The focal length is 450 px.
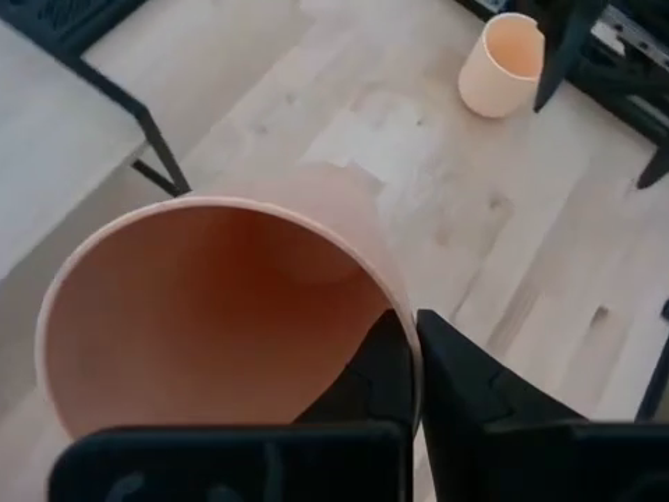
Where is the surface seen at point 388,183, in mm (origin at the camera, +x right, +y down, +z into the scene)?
(62, -77, 510)

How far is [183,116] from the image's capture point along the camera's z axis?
1.646 feet

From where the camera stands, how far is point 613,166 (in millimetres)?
557

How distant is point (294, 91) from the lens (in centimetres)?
52.8

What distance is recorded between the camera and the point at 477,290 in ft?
1.60

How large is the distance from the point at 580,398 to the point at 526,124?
0.33 metres

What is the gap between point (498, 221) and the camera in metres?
0.51

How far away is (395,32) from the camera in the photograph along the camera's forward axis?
0.57 meters

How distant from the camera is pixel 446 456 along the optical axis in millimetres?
74

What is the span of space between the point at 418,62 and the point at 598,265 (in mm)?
334

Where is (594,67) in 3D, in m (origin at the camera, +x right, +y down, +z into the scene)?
(0.343, -0.242, 0.567)

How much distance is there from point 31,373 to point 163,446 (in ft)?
1.52

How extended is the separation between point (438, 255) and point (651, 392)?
0.29 meters

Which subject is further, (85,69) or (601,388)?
(601,388)

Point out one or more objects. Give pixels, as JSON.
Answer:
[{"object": "peach-orange mug", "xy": [503, 66]}]

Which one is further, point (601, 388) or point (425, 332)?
point (601, 388)

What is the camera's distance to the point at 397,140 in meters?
0.53

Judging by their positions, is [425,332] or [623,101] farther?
[623,101]
